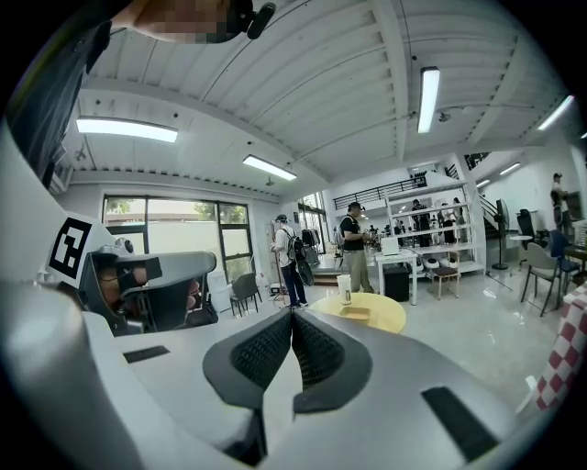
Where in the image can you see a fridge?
No fridge in view
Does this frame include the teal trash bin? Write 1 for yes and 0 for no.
0
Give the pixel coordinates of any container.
(357,312)
